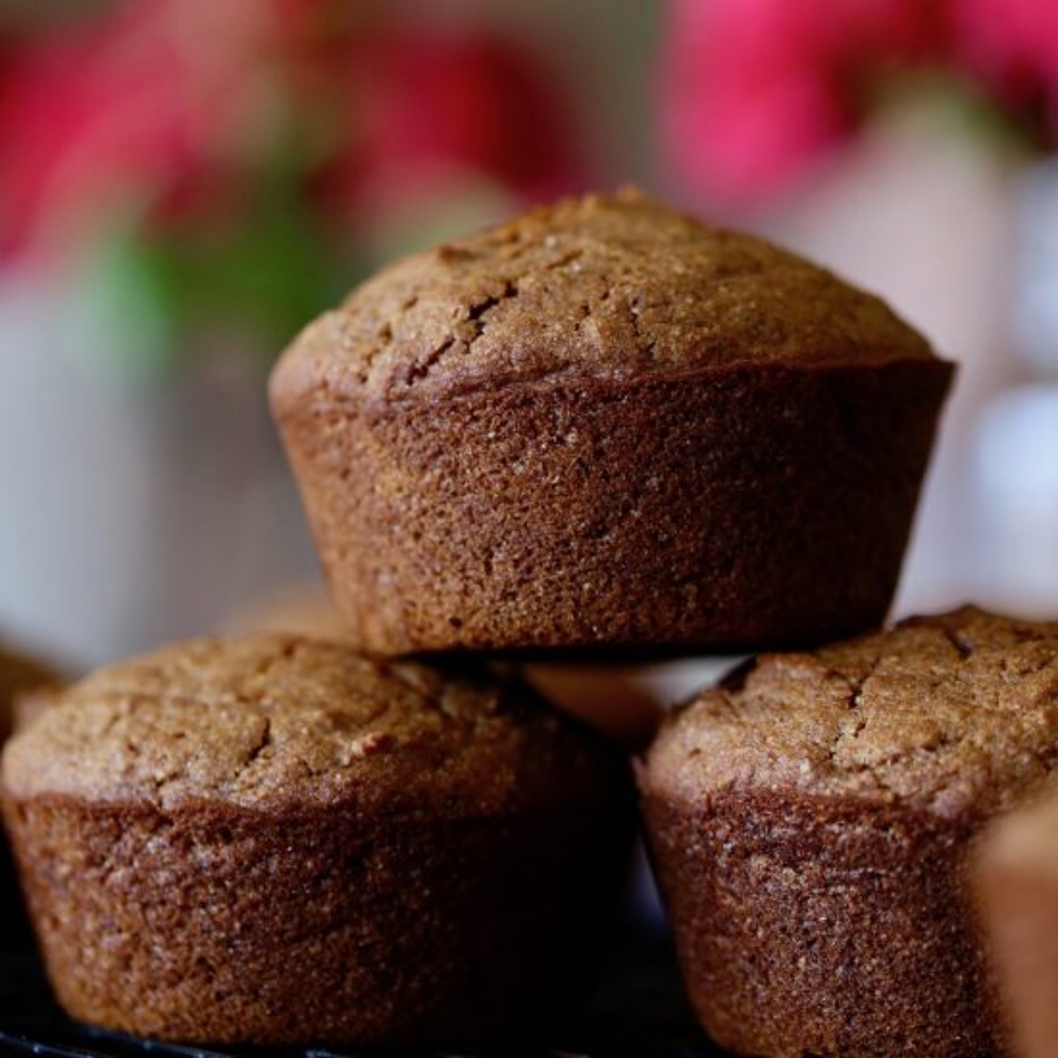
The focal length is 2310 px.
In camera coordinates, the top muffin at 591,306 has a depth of nine inches.
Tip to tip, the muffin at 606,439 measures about three inches.
